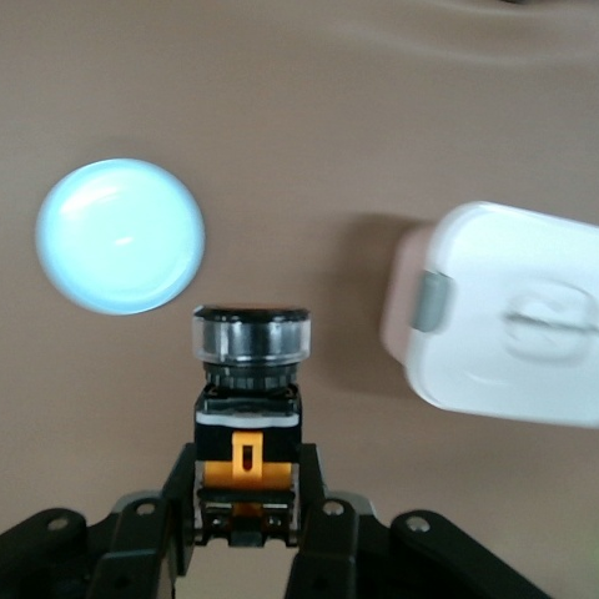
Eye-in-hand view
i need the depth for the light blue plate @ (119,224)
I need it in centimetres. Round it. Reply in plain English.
The camera is separated from the light blue plate @ (119,224) by 59 centimeters.
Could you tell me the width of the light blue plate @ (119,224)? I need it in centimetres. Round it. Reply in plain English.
To fit around the light blue plate @ (119,224), the fingers should spread 20 centimeters.
